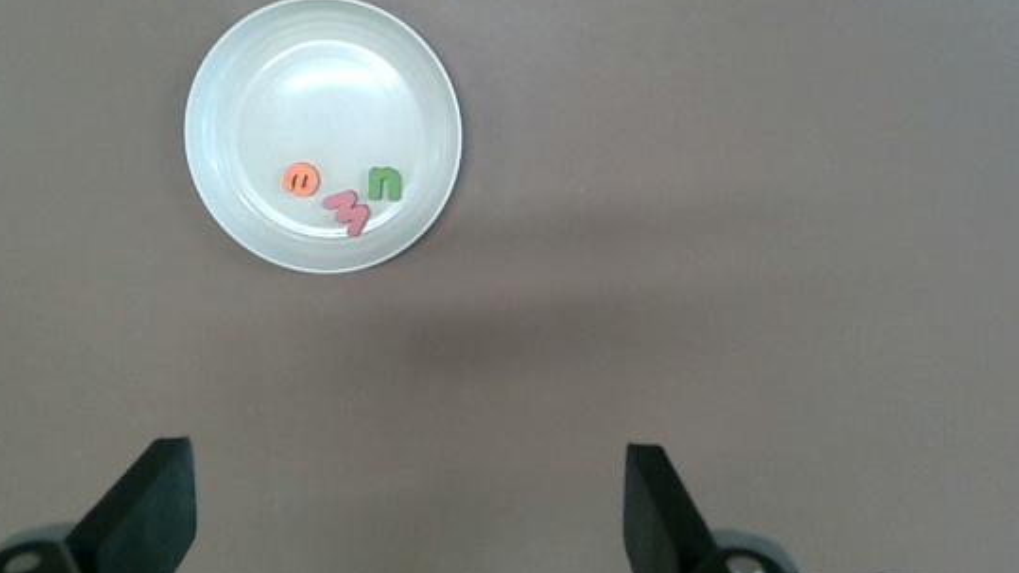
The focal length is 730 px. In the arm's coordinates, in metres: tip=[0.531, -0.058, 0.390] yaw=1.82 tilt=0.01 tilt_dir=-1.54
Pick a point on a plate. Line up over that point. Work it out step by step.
Plate: at (322, 108)
Spot straight below the gripper: (447, 212)
Gap right in the picture ≈ -0.091 m
Gap up in the picture ≈ 0.078 m
Picture right, in the arm's axes = (cos(yaw), sin(yaw)) = (cos(1.82), sin(1.82)) = (-0.247, 0.969)
Picture up, in the arm's axes = (-sin(yaw), cos(yaw)) = (-0.969, -0.247)
Move = gap right × picture right + gap up × picture up = -0.091 × (-0.247, 0.969) + 0.078 × (-0.969, -0.247) = (-0.053, -0.107) m
New position = tip + move = (0.531, -0.058) + (-0.053, -0.107) = (0.478, -0.165) m
Distance to move = √((-0.053)² + (-0.107)²) = 0.119 m
Lined up to begin with (within 0.02 m)? 0.119 ≥ 0.02, so no
